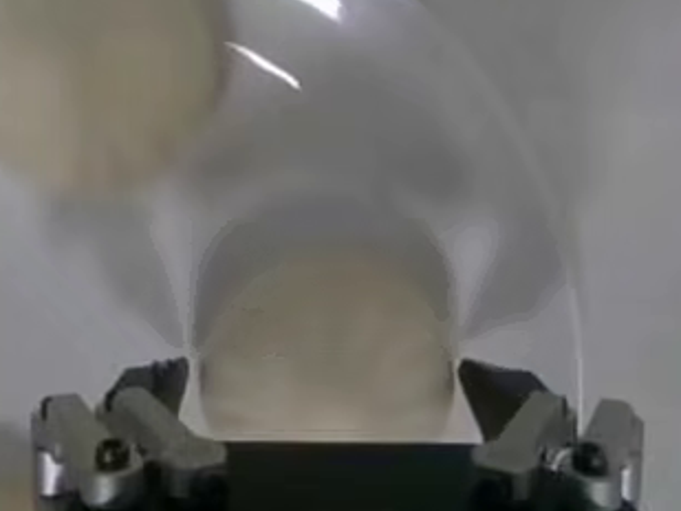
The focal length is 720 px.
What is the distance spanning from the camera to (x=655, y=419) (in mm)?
274

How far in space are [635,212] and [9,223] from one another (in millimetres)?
217

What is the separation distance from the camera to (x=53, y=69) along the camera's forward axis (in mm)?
200

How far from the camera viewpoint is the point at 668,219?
0.270 metres

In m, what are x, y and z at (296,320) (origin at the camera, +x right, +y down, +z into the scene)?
(-0.015, 0.021, 0.238)

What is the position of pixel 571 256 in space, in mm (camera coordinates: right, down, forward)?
(82, 0, 264)

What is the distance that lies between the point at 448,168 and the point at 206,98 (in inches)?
3.24

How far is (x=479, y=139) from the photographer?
23.6 cm

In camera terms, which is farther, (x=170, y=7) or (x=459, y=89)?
(x=459, y=89)

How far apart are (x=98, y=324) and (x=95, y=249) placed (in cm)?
2.4

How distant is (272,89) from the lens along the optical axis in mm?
231

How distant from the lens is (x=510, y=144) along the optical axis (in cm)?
23.6

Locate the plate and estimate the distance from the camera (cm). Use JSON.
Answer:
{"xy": [463, 170], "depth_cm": 24.0}

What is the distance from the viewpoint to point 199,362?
23.8 centimetres

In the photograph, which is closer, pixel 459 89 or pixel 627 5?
pixel 459 89

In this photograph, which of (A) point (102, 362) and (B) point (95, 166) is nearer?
(B) point (95, 166)

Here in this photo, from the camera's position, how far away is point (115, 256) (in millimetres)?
231

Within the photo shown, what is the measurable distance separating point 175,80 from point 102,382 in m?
0.101
